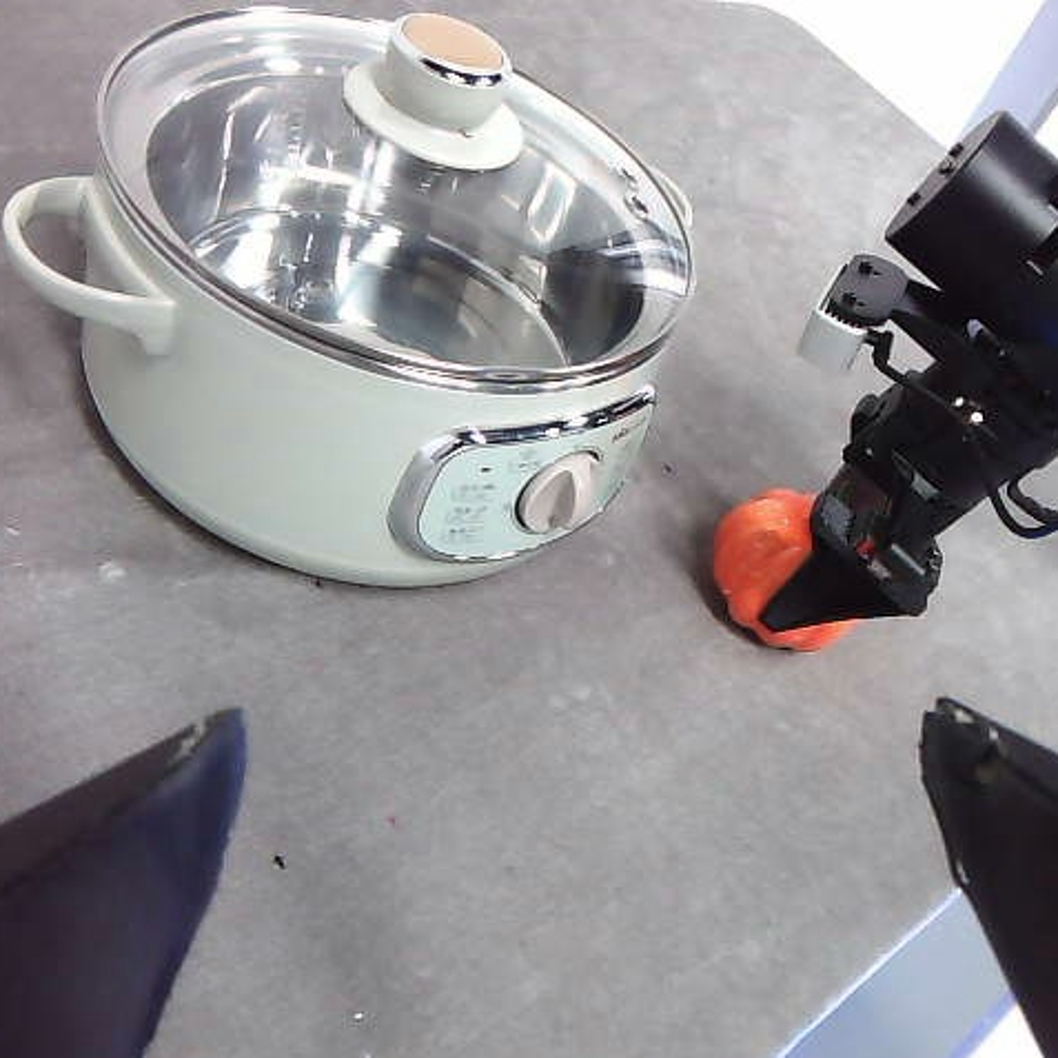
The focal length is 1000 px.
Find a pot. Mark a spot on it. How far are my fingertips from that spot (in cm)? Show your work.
Where the fingertips would meet: at (588, 736), depth ~ 13.3 cm
Pot: at (238, 420), depth ~ 36.4 cm
Ahead = object depth - fingertip depth = 36.4 - 13.3 = 23.1 cm
Right of the fingertips ~ -12.6 cm
Down from the fingertips ~ -6.8 cm
Total distance = sqrt(ahead**2 + right**2 + down**2) = sqrt(23.1**2 + (-12.6)**2 + (-6.8)**2) = 27.2 cm
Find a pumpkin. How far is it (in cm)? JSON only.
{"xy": [764, 560], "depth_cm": 48.0}
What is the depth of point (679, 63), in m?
0.96
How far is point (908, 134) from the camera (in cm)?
104.6
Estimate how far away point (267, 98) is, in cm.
44.0
